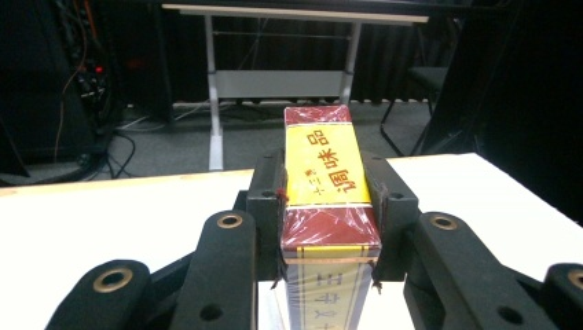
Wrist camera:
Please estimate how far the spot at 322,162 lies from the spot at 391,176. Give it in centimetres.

About 1.9 centimetres.

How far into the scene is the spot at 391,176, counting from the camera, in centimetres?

Maybe 7.6 centimetres.

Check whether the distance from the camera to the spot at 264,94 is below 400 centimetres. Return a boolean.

True

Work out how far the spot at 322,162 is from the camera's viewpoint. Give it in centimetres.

8.4 centimetres.

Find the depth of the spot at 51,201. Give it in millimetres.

I'd estimate 335 millimetres.

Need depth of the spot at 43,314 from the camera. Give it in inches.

Roughly 9.1 inches.

